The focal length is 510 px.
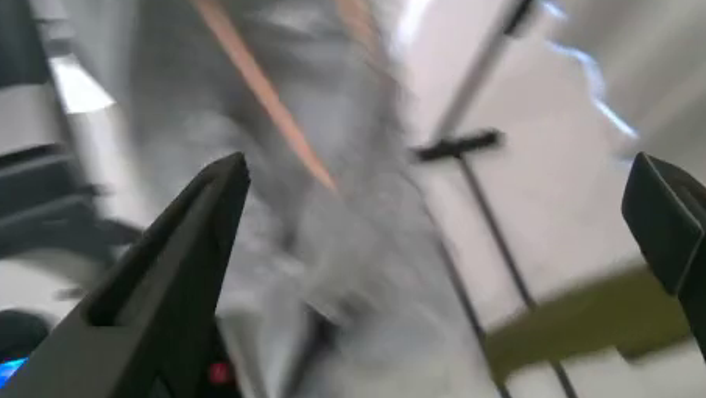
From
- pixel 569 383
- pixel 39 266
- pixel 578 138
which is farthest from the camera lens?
pixel 578 138

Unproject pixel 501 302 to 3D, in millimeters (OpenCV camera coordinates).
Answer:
(342, 237, 1148)

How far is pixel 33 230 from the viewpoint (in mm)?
366

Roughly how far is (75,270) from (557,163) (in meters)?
1.233

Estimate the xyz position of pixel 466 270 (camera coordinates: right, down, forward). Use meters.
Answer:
(0.266, 0.167, 1.167)

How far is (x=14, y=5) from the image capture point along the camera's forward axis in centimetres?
40.2

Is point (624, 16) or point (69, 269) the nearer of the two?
point (69, 269)

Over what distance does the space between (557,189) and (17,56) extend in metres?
1.204

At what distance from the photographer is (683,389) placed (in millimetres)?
1135

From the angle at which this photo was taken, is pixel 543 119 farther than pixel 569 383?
Yes

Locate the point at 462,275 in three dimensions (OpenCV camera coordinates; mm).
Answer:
(255, 177, 1164)

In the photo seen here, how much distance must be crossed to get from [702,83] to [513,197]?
52.2cm

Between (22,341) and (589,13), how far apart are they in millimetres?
1488

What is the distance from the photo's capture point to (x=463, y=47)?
4.693 feet

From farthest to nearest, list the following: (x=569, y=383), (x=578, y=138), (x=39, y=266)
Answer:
1. (x=578, y=138)
2. (x=569, y=383)
3. (x=39, y=266)

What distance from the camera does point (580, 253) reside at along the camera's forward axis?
1235mm

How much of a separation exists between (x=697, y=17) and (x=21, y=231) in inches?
52.79

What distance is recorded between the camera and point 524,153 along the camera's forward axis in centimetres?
132.5

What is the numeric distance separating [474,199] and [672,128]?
1.784 ft

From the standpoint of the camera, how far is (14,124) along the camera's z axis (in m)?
0.361

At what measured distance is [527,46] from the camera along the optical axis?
1471mm

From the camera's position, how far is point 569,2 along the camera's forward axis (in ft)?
4.791
